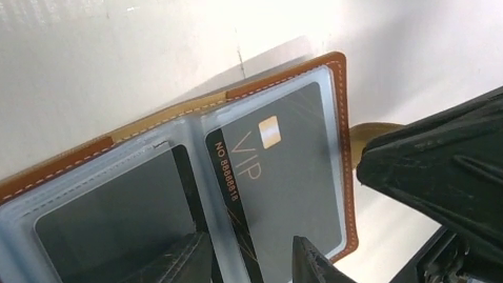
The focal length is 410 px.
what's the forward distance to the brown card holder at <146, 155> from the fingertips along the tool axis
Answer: 1.0 centimeters
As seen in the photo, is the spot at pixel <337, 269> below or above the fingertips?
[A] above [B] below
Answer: B
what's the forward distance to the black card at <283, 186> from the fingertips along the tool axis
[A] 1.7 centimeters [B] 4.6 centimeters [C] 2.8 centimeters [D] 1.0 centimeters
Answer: C
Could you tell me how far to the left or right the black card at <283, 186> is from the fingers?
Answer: right: 1.3 centimeters
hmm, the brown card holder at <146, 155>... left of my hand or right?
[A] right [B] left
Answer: B
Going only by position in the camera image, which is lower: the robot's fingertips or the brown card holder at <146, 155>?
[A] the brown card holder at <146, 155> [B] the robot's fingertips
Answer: B
